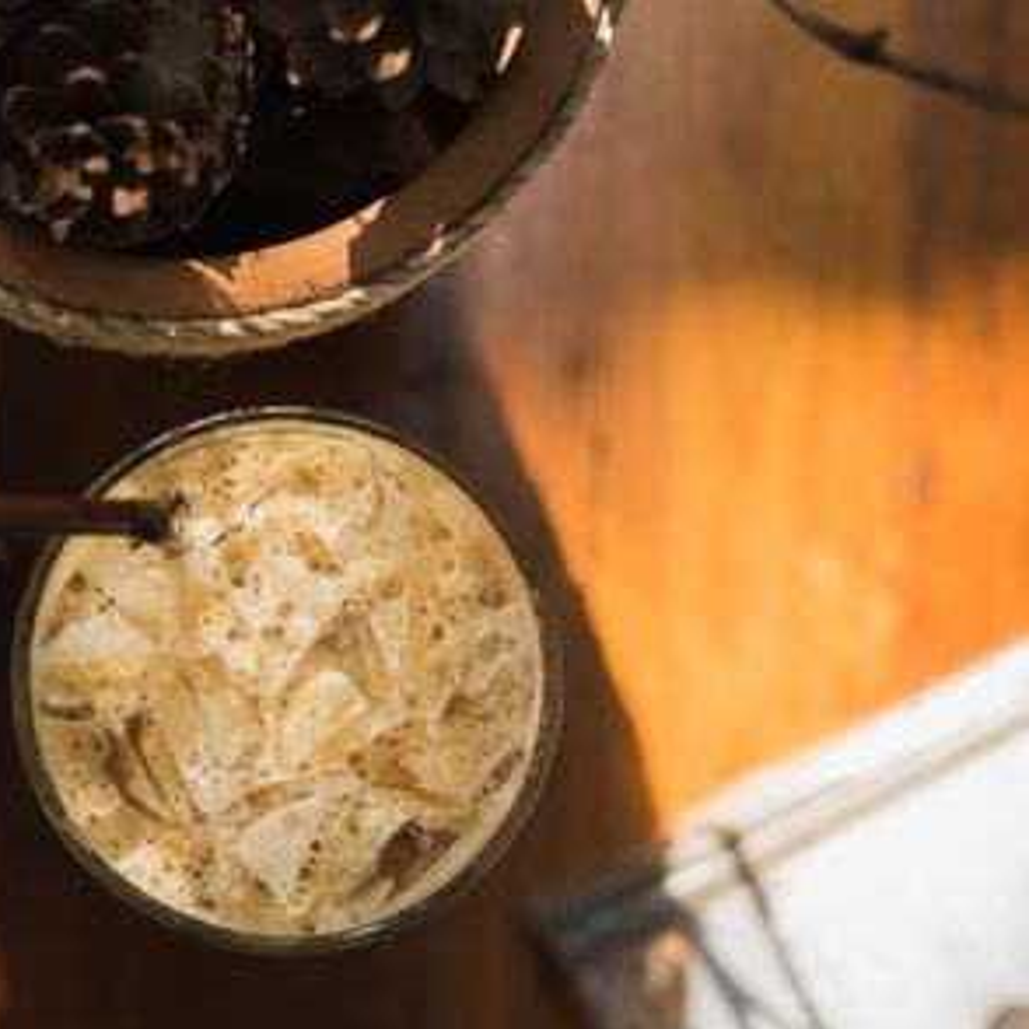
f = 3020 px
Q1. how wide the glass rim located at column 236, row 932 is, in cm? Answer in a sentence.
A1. The real-world width of the glass rim located at column 236, row 932 is close to 8.9 cm.

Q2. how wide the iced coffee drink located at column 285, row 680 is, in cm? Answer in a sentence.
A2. The real-world width of the iced coffee drink located at column 285, row 680 is close to 8.5 cm.

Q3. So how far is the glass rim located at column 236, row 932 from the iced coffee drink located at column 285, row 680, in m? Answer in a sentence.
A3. The vector from the glass rim located at column 236, row 932 to the iced coffee drink located at column 285, row 680 has a length of 0.041 m.

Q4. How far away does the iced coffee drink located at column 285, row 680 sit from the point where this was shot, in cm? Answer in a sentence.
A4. Looking through the camera, the iced coffee drink located at column 285, row 680 is about 48.7 cm away.

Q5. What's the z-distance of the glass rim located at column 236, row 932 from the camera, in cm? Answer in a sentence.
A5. Measured from the camera, the glass rim located at column 236, row 932 is 47.8 cm away.

